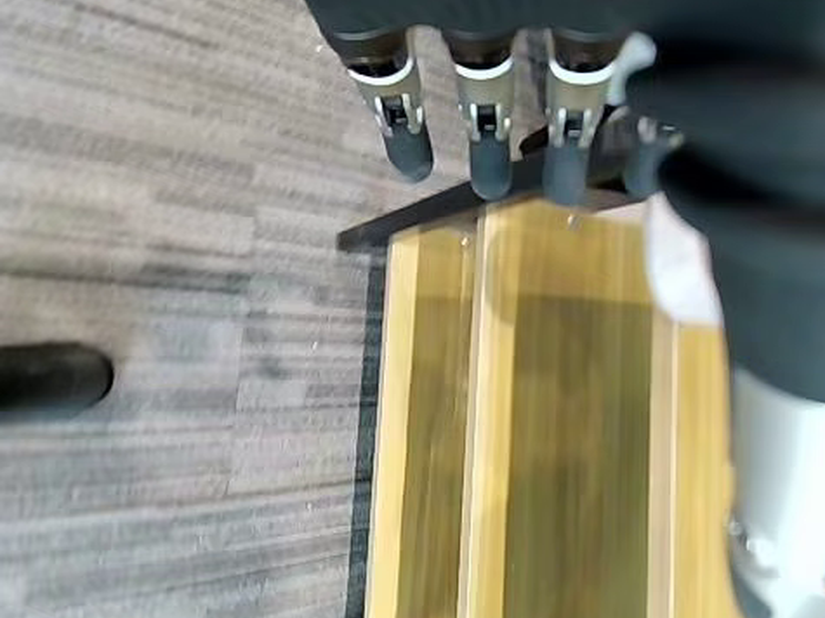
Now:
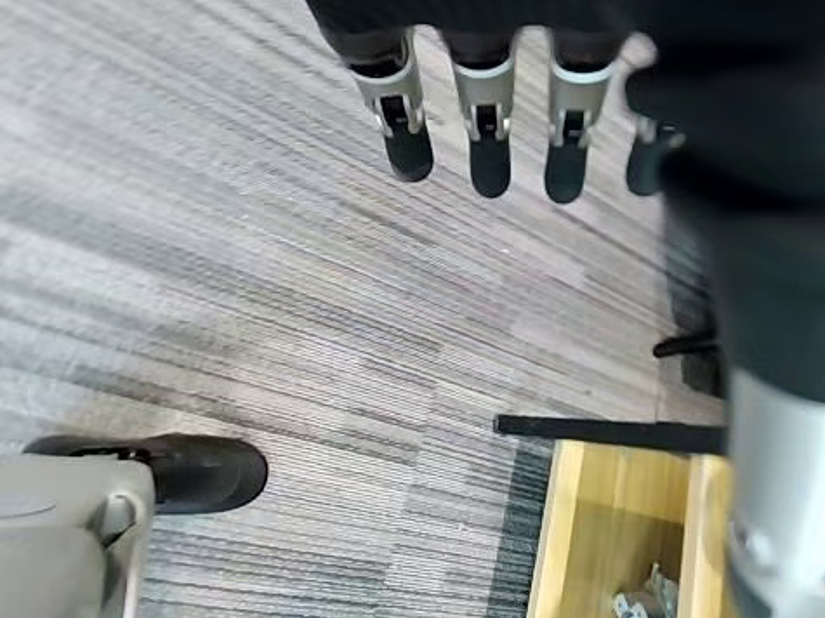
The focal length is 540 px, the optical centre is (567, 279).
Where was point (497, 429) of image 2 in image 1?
[340, 247]
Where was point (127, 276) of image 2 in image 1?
out of view
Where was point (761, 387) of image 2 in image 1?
on the gripper
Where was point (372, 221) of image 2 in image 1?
[121, 29]
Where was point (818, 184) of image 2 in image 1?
on the gripper
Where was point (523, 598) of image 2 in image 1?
hidden
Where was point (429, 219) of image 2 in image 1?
[200, 22]
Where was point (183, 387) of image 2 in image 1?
out of view
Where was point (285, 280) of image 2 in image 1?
[22, 109]
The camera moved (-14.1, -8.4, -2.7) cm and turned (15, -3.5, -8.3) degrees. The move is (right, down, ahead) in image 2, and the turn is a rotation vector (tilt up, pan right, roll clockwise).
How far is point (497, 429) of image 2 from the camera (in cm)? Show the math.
Same point in image 1: (340, 247)
Lens distortion: small
Without the rotation = (340, 247) rotated by (-15, 3.5, 8.3) degrees = (372, 358)
Parallax in x = 372 - 497 = -125 px
Pixels from centre = 372 - 567 = -195 px
Depth = (focal length * move right - pixels from centre * move ahead) / parallax = (540 * (-14.1) - (-195) * (-2.7)) / (-125) = (-7614 - 526.5) / (-125) = -8140.5 / (-125) = 65.1 cm
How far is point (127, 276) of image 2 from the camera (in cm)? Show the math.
Same point in image 1: out of view, so can't triangulate
Depth: about 47.7 cm
